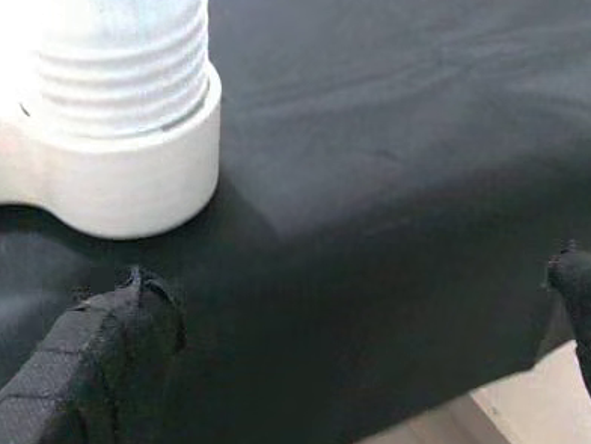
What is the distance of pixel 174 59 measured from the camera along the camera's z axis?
154 mm

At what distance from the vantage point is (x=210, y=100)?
180 millimetres

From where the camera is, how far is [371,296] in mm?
212

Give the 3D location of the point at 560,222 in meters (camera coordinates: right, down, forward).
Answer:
(0.105, 0.000, 0.237)

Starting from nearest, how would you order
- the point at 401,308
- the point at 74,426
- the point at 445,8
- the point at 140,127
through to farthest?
the point at 74,426
the point at 140,127
the point at 401,308
the point at 445,8

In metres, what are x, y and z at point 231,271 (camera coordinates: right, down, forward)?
(-0.019, 0.015, 0.185)

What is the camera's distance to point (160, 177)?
17.2 centimetres

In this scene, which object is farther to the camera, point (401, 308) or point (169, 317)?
point (401, 308)

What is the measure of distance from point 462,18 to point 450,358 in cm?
17.5

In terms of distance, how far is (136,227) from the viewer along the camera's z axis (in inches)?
7.08

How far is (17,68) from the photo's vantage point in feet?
0.531

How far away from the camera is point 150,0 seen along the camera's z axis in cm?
14.8

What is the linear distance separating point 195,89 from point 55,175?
0.146 ft

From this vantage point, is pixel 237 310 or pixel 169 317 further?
pixel 237 310

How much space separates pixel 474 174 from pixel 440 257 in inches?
1.34

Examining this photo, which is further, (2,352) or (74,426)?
(2,352)

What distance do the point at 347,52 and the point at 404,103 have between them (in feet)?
0.147

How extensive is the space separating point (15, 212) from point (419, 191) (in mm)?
131

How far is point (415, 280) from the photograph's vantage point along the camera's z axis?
0.218 meters

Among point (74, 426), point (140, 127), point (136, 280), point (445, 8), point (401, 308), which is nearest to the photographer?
point (74, 426)

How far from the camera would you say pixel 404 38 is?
29.3cm

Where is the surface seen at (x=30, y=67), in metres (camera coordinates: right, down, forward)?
(-0.065, -0.038, 0.155)

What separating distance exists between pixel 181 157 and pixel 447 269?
0.348 ft
